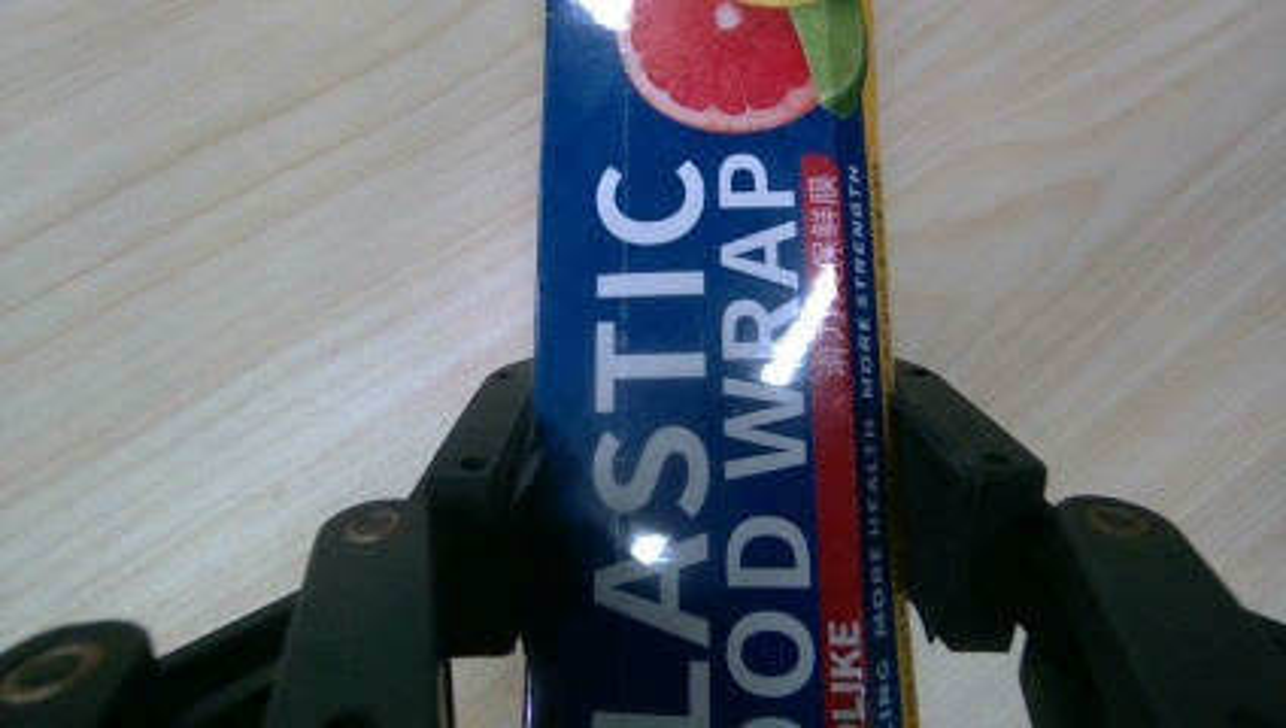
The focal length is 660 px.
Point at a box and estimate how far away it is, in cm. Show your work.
Location: (717, 617)
Edge pixels: (538, 364), (890, 364)
Apparent span = 890 - 538 = 352 px
Actual span ≈ 4.6 cm
Depth = focal length · actual span / apparent span = 660 · 4.6 / 352 = 8.6 cm
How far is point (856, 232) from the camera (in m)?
0.088
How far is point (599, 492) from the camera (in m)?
0.083
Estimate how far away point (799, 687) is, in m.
0.077
